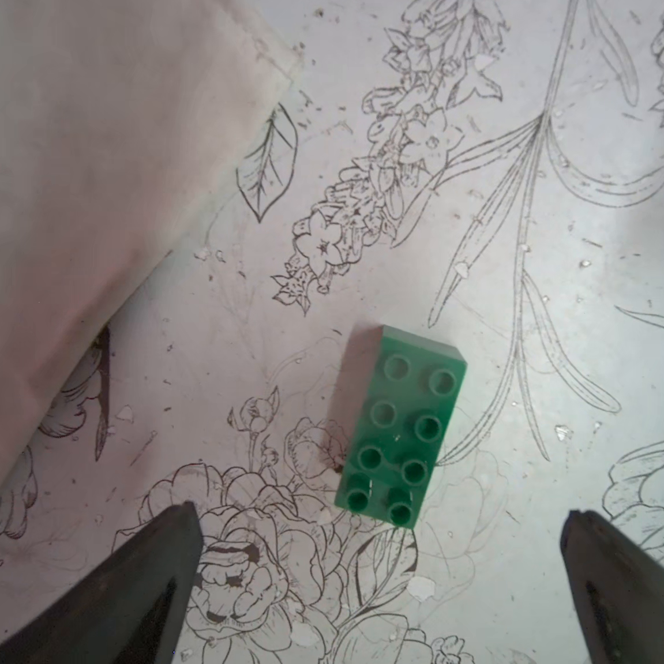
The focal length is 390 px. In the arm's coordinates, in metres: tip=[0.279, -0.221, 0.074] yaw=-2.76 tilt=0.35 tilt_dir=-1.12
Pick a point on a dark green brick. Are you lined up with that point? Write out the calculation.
Dark green brick: at (402, 428)
Spot straight below the gripper: (388, 447)
Error right in the picture ≈ 0.006 m
Error up in the picture ≈ 0.006 m
Picture right, in the arm's axes = (cos(yaw), sin(yaw)) = (cos(-2.76), sin(-2.76)) = (-0.928, -0.372)
Picture up, in the arm's axes = (-sin(yaw), cos(yaw)) = (0.372, -0.928)
Move = error right × picture right + error up × picture up = 0.006 × (-0.928, -0.372) + 0.006 × (0.372, -0.928) = (-0.003, -0.008) m
New position = tip + move = (0.279, -0.221) + (-0.003, -0.008) = (0.276, -0.229) m
Distance to move = √((-0.003)² + (-0.008)²) = 0.009 m
Lined up (within 0.02 m)? 0.009 < 0.02, so yes
